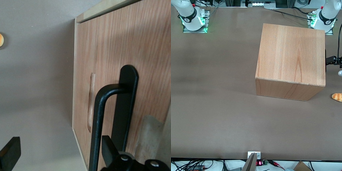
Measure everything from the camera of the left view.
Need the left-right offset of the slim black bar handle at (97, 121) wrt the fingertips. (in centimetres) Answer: 4.2 cm right
